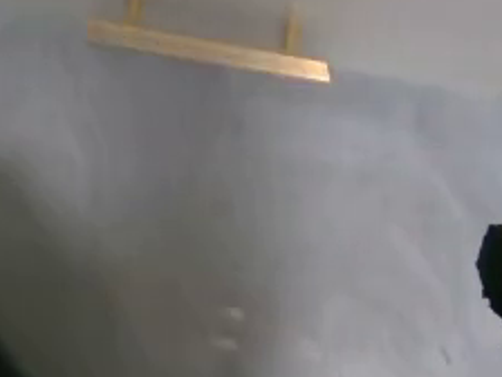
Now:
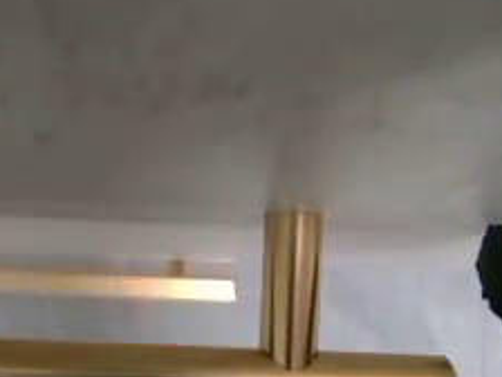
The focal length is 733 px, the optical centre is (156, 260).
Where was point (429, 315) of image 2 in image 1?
[497, 169]
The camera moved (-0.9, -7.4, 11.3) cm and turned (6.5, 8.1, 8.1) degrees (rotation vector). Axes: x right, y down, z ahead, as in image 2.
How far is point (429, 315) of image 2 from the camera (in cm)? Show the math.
Match in image 1: (497, 169)
Lens distortion: small
With the camera's turn undone = (497, 169) rotated by (-6.5, -8.1, -8.1) degrees = (366, 218)
Shift in y = 218 − 315 = -97 px
Pixels from centre = 218 − 260 = -42 px
Depth = (focal length × move down − pixels from centre × move ahead) / shift = (733 × (-7.4) − (-42) × 11.3) / (-97) = (-5424.2 − (-474.6)) / (-97) = -4949.6 / (-97) = 51.0 cm
